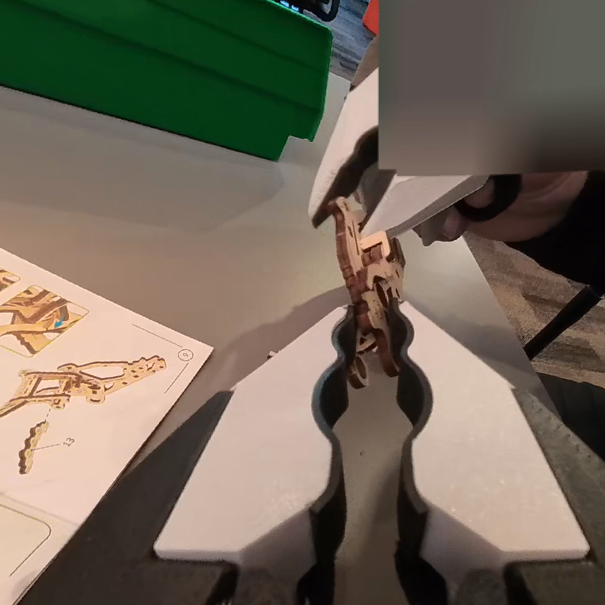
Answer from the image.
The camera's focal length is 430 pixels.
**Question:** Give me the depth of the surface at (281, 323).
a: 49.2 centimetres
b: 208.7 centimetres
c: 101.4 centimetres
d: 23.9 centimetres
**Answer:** d: 23.9 centimetres

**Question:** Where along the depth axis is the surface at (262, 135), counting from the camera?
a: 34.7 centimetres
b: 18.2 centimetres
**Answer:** a: 34.7 centimetres

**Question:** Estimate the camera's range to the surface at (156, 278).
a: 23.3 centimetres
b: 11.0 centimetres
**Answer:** a: 23.3 centimetres

